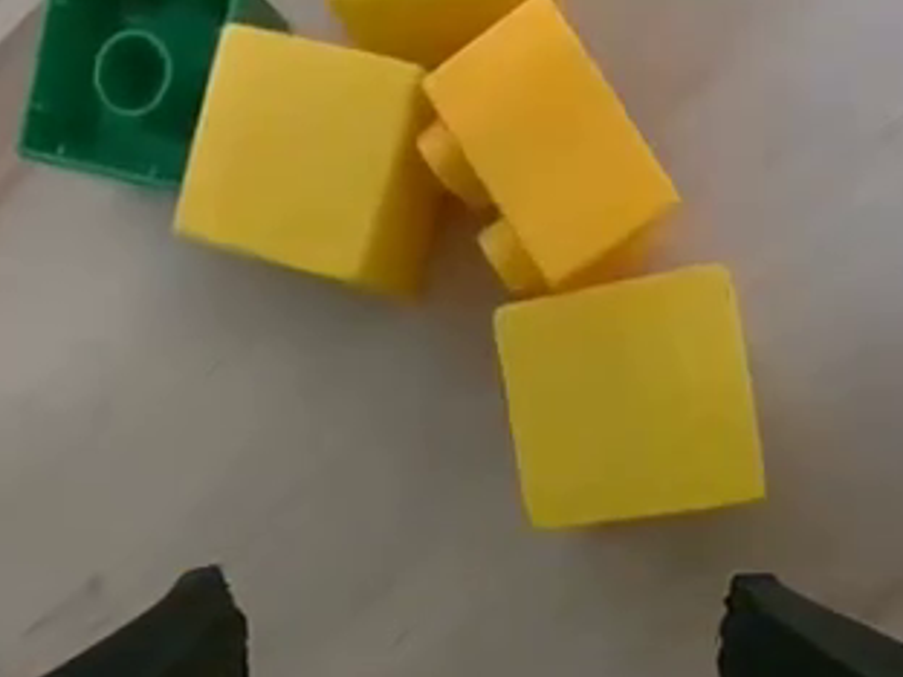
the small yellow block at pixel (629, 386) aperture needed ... 29 mm.
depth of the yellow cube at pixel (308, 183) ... 125 mm.
